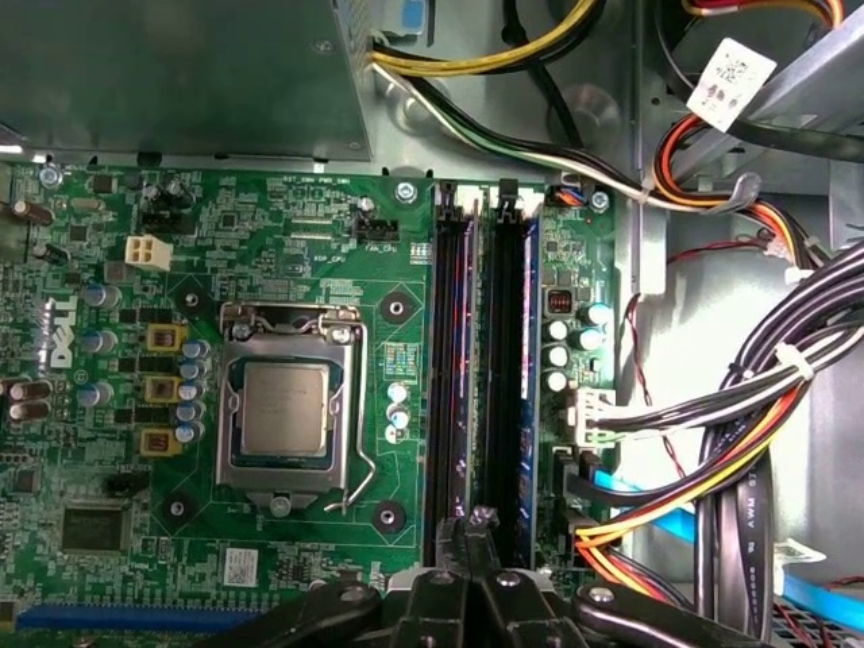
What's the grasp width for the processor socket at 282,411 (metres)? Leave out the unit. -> 0.031
